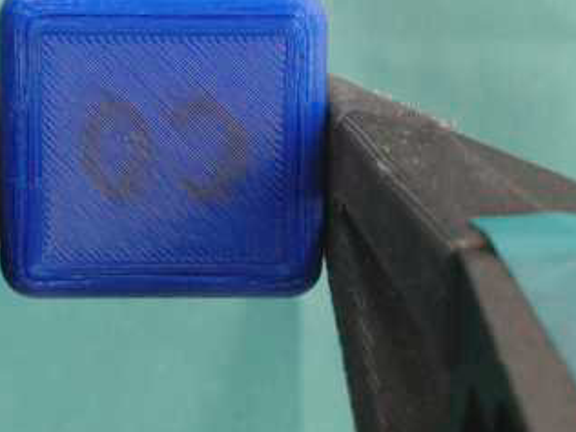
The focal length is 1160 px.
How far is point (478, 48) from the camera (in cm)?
44.3
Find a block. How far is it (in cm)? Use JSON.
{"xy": [163, 137], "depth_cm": 14.6}
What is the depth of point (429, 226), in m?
0.111
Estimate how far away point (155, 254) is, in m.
0.146
